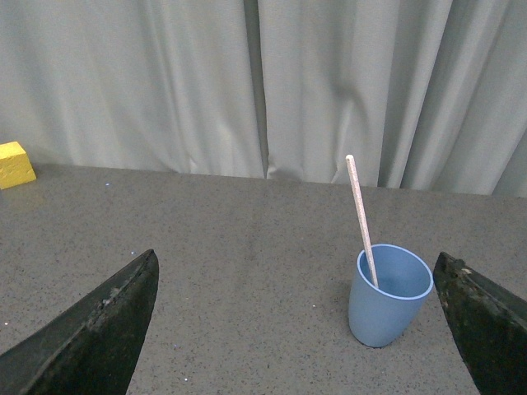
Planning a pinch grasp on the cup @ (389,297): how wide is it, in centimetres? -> I'd estimate 7.0 cm.
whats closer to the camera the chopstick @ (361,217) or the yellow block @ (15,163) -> Going with the chopstick.
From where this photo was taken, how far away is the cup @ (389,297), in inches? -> Its depth is about 12.3 in.
